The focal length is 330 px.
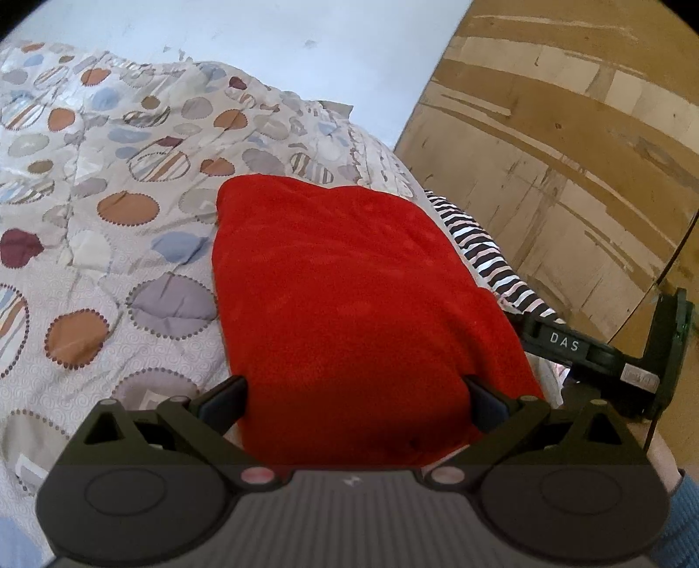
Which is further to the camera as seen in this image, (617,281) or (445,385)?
(617,281)

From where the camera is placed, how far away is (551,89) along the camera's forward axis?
0.71 metres

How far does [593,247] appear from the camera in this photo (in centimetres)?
63.8

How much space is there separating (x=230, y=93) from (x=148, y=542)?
2.123ft

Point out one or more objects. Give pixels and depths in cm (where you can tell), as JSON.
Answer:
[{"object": "circle-patterned quilt", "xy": [109, 219], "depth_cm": 21.2}, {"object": "soft red fleece garment", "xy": [350, 306]}]

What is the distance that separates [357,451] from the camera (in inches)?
4.61

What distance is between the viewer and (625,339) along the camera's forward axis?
54.1cm

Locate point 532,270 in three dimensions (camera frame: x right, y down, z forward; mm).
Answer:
(498, -84, 800)

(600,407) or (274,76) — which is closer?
(600,407)

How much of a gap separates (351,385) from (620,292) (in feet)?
2.52

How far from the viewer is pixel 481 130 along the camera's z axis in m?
0.99

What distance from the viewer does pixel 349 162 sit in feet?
1.83

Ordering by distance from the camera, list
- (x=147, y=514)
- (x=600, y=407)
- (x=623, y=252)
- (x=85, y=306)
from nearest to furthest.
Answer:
(x=147, y=514), (x=600, y=407), (x=85, y=306), (x=623, y=252)

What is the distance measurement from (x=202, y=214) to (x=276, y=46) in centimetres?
124.2

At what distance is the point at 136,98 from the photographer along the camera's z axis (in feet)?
1.22

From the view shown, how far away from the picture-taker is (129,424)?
2.66 inches

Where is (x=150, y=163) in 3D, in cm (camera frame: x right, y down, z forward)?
(-23.8, -16.1, 30.0)

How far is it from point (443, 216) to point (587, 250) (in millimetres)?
391
